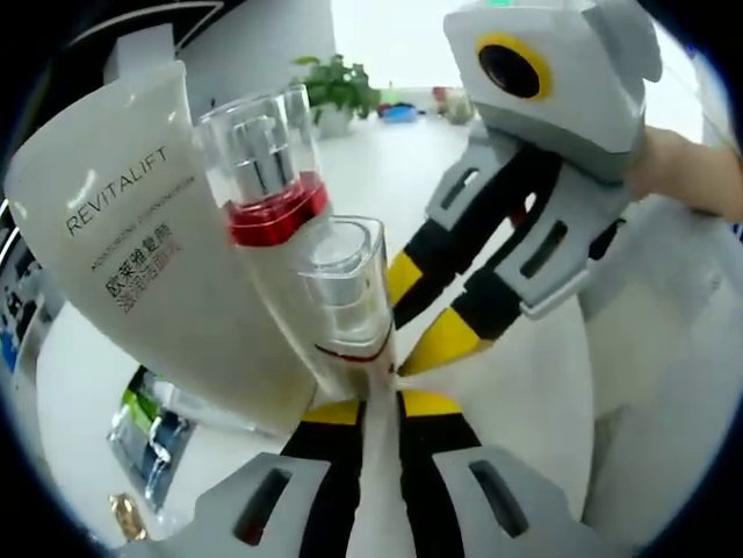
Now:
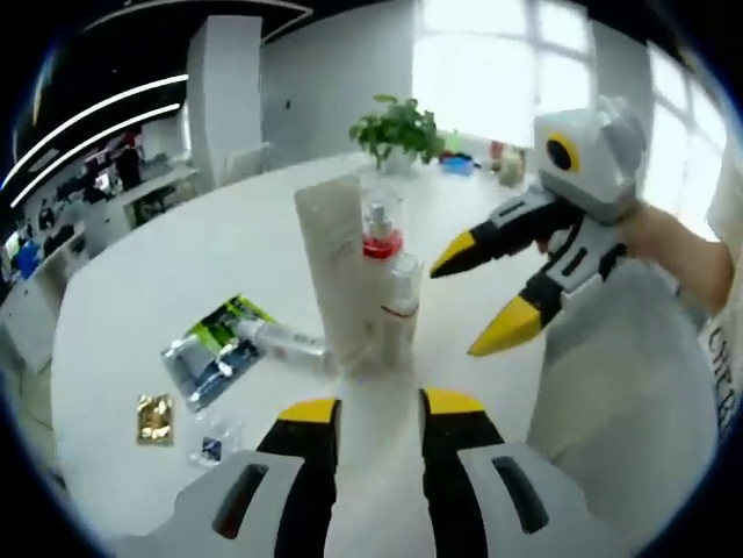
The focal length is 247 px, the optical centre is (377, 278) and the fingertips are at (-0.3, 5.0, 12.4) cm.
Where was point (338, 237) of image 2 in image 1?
[133, 225]
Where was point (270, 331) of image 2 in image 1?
[182, 398]
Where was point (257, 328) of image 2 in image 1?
[169, 395]
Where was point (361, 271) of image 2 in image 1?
[227, 278]
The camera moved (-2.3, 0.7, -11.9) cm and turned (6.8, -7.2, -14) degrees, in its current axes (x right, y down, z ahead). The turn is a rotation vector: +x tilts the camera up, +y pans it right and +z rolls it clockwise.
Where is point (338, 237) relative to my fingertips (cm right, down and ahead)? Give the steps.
Same point in image 1: (133, 225)
Lens distortion: too large to triangulate
Depth by eye ≈ 15.8 cm
Right of the camera = (x − centre x) × depth / focal length = (338 − 377) × 15.8 / 247 = -2.5 cm
Down from the camera = (y − centre y) × depth / focal length = (237 − 278) × 15.8 / 247 = -2.6 cm
From the fingertips = (right, down, depth) − fingertips = (-2.5, -2.6, 15.8) − (-0.3, 5.0, 12.4) = (-2.2, -7.6, 3.4) cm
Between the fingers? no
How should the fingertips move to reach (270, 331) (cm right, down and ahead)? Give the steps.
Same point in image 1: (182, 398)
Lens distortion: too large to triangulate
Depth by eye ≈ 24.6 cm
Right of the camera ≈ -11.5 cm
Down from the camera ≈ 5.7 cm
From the fingertips = (right, down, depth) − fingertips = (-11.5, 5.7, 24.6) − (-0.3, 5.0, 12.4) = (-11.2, 0.7, 12.2) cm
Between the fingers? no
